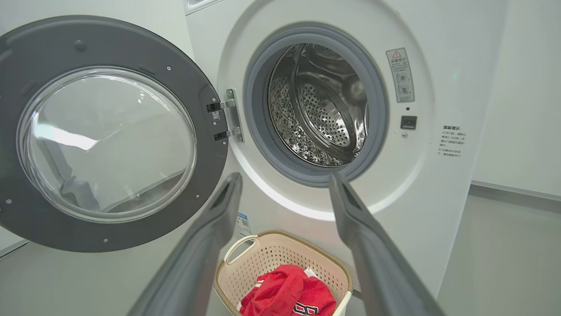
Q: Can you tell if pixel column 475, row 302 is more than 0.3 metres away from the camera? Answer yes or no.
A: yes
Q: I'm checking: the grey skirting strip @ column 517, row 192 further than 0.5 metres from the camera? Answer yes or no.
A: yes
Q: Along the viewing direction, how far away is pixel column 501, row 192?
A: approx. 0.894 metres
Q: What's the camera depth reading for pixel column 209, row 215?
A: approx. 0.086 metres
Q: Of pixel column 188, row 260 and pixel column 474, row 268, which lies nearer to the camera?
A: pixel column 188, row 260
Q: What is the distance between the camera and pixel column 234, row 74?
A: approx. 0.548 metres
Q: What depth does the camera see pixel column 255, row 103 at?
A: approx. 0.560 metres
